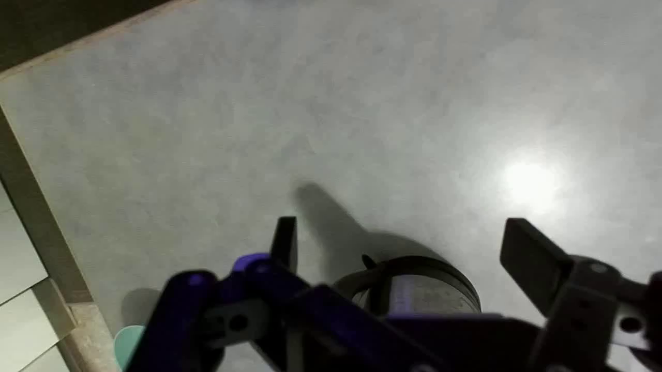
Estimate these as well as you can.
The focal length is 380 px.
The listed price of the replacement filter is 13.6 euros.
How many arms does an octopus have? Eight arms.
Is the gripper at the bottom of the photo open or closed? The gripper is open.
Could you estimate how far the kettle at x=432, y=296 is from the camera? The camera is 42.4 centimeters from the kettle at x=432, y=296.
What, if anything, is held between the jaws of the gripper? Nothing appears to be held between the jaws of the gripper.
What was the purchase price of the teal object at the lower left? The photo cannot show that.
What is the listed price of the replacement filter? The listed price of the replacement filter is 13.6 euros.
Between the kettle at x=432, y=296 and the surface at x=594, y=117, what's the distance? 25.7 centimeters
